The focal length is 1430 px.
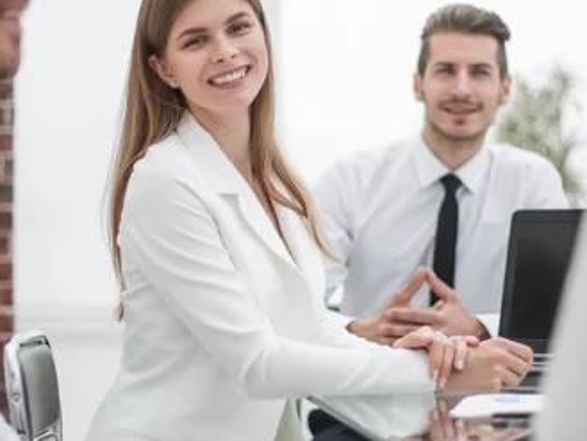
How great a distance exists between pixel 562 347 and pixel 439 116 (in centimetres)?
295

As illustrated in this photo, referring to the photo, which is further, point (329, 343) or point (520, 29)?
point (520, 29)

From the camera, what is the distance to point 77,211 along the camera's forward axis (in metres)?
5.64

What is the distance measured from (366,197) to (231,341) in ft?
5.96

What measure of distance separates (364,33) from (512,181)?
2020 millimetres

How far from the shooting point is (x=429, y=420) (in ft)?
6.87

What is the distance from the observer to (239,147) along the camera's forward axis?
267cm

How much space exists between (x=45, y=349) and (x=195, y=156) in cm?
58

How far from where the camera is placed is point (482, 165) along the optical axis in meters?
3.98

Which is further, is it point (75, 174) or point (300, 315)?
point (75, 174)

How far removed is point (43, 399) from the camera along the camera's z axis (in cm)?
277

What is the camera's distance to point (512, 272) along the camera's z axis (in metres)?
2.95

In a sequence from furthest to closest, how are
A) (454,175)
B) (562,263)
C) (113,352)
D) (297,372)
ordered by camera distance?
(113,352), (454,175), (562,263), (297,372)

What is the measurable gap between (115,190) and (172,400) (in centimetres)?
46

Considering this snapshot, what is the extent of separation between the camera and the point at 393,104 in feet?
19.1

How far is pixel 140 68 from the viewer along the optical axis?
2.61m

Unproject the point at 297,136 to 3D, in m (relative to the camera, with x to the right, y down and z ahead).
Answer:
(0.01, -0.34, 5.76)

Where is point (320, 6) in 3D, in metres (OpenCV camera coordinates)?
(0.11, -0.87, 5.79)

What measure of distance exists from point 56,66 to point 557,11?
2047 millimetres

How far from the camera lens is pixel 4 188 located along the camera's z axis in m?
4.50

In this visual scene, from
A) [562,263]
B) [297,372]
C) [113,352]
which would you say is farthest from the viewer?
[113,352]

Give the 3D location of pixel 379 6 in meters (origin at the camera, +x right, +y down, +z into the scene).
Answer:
(0.35, -0.87, 5.82)

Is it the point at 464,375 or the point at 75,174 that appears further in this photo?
the point at 75,174
